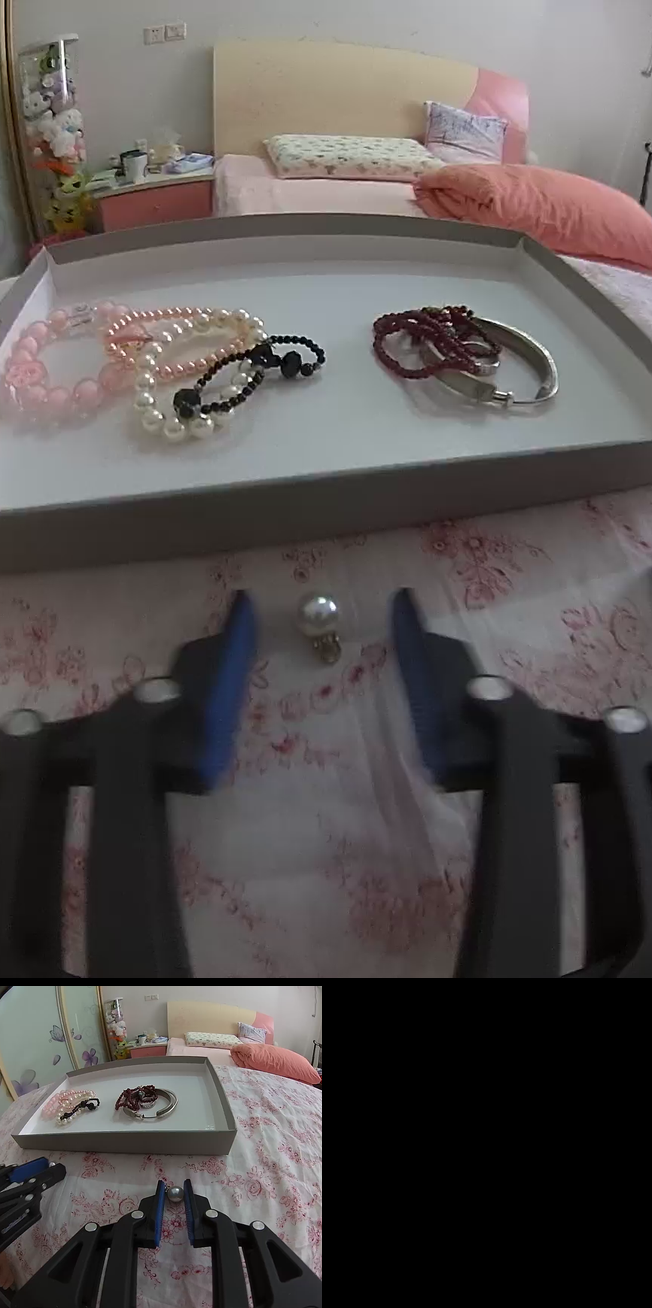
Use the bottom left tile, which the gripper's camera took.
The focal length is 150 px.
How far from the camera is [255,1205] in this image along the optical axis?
0.356 feet

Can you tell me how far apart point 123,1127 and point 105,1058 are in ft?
7.132

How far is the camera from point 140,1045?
1.575 meters

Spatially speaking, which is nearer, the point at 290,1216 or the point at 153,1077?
the point at 290,1216

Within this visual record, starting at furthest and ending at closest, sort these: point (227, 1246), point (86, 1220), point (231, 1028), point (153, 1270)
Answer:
point (231, 1028)
point (86, 1220)
point (153, 1270)
point (227, 1246)

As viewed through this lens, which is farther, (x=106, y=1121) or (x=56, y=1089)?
(x=56, y=1089)

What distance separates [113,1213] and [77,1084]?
31.1 cm

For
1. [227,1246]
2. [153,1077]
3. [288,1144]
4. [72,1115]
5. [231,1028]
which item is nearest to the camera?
[227,1246]

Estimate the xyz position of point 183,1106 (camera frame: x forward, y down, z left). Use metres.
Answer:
(0.200, -0.054, -0.029)

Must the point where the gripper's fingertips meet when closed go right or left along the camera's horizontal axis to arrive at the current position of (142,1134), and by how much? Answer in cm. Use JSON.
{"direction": "left", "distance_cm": 2.8}

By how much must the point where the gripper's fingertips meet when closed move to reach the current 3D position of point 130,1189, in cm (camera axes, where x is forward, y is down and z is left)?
(0.5, 0.2, 4.1)

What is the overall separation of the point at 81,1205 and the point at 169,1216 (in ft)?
0.279

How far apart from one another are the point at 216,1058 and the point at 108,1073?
3.854ft

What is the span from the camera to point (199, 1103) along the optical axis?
202mm

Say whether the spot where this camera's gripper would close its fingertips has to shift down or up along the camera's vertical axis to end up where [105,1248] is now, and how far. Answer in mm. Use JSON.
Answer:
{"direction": "down", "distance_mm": 18}

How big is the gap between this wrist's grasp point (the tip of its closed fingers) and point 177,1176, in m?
0.014

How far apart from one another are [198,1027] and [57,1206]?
219.0 centimetres

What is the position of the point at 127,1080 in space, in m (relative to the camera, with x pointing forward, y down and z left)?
(0.272, -0.128, 0.066)

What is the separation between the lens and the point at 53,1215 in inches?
4.66

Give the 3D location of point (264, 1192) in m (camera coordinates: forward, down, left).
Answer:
(0.114, 0.043, -0.095)

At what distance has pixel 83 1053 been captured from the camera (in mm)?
1307

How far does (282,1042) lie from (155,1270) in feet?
9.304

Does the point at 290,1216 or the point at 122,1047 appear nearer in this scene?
the point at 290,1216

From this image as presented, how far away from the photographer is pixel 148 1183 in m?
0.136

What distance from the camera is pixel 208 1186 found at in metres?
0.128

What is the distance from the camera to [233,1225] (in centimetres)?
6.3

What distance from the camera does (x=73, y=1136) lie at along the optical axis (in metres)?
0.142
